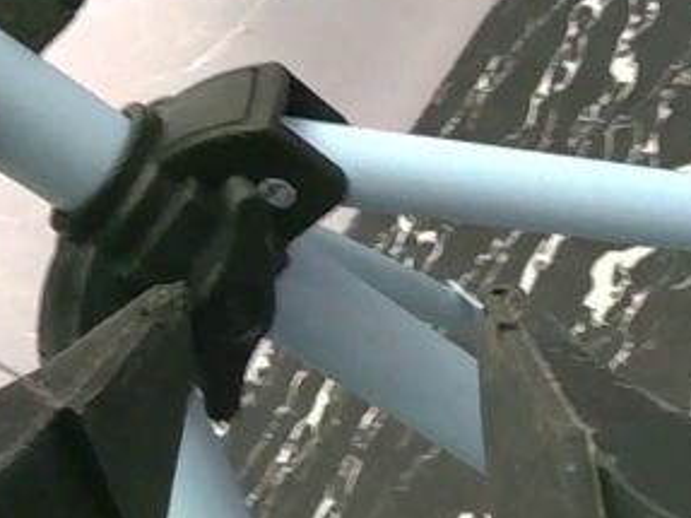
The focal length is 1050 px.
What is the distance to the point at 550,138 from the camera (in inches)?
22.86

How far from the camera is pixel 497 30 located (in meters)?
0.696

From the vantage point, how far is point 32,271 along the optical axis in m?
0.665

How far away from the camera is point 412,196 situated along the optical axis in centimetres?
16.7

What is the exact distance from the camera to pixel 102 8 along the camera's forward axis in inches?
25.39

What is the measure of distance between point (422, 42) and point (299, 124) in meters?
0.591

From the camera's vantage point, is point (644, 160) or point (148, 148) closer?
point (148, 148)

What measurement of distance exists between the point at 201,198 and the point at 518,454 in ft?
0.233

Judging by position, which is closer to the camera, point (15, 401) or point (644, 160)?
point (15, 401)

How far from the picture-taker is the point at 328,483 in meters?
0.571

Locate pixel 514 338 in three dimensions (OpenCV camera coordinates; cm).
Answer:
(1.9, 0.9, 11.9)

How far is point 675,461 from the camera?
84 millimetres

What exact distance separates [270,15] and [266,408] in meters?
0.256

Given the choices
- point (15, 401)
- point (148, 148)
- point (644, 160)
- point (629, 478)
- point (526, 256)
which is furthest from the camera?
point (526, 256)

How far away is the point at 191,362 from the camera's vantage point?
0.511ft

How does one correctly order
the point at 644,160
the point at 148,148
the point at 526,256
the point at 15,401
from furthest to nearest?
the point at 526,256
the point at 644,160
the point at 148,148
the point at 15,401

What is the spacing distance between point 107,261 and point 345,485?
41.7cm

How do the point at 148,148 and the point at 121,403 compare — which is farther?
the point at 148,148

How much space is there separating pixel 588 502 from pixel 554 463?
13 millimetres

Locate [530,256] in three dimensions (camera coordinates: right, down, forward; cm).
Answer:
(9.7, -0.2, 53.9)

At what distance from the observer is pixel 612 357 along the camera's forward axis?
458mm

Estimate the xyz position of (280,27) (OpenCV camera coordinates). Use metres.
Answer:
(-0.043, -0.155, 0.694)

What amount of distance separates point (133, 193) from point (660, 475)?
104mm
